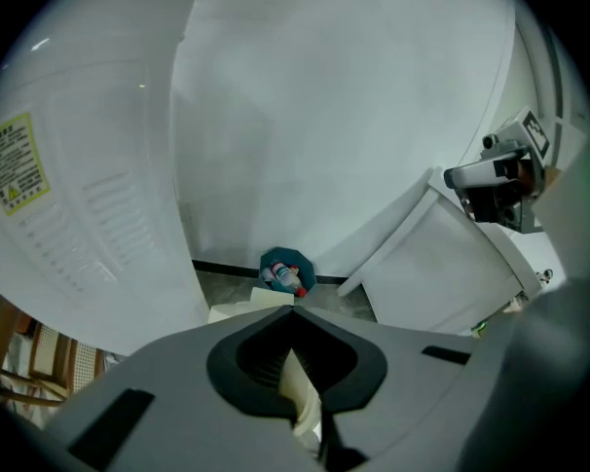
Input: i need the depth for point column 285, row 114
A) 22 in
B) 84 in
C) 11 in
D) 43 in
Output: C) 11 in
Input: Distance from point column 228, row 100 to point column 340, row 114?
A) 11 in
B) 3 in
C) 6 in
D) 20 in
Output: A) 11 in
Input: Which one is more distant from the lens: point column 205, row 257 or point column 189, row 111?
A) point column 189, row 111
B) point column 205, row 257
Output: B) point column 205, row 257
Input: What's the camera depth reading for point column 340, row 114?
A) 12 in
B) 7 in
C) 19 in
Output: A) 12 in
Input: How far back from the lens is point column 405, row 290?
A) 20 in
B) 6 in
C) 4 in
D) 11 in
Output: A) 20 in
